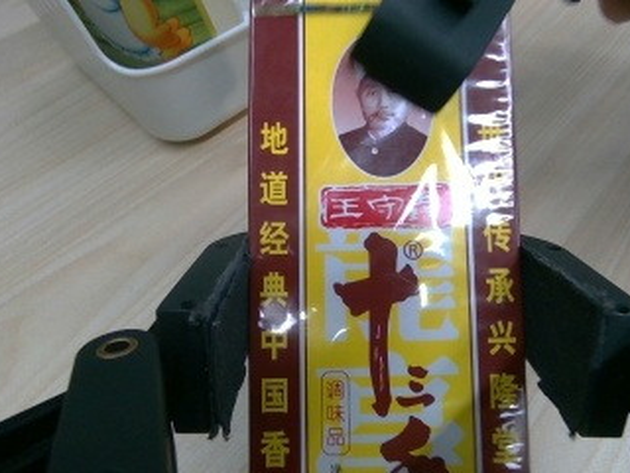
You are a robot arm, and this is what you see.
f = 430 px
<question>What depth would a depth sensor at the camera report for the spot at x=355, y=160? Reply in plain English.</question>
<answer>I'd say 0.09 m.</answer>
<question>i need the depth for the spot at x=526, y=263
Reply in plain English.</question>
<answer>The depth is 0.08 m.</answer>
<question>Estimate the camera's range to the spot at x=428, y=209. Reply in plain English.</question>
<answer>0.08 m or so.</answer>
